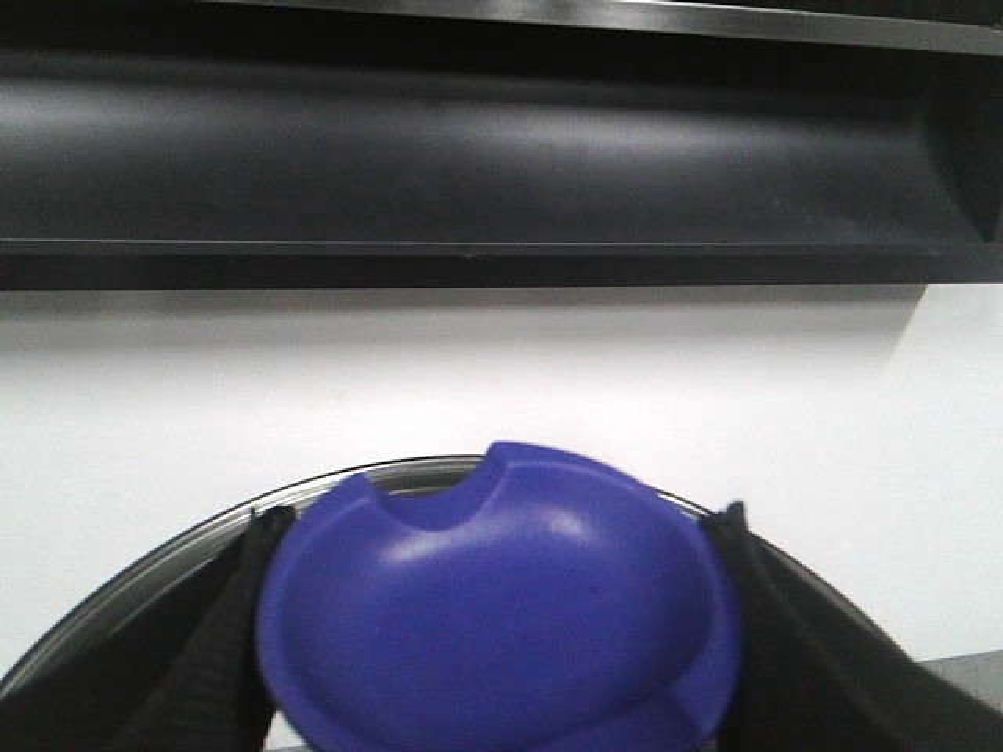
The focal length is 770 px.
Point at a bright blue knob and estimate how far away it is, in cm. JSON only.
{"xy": [538, 607], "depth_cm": 9.7}
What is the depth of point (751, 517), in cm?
51.3
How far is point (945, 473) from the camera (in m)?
0.537
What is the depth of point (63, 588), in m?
0.422
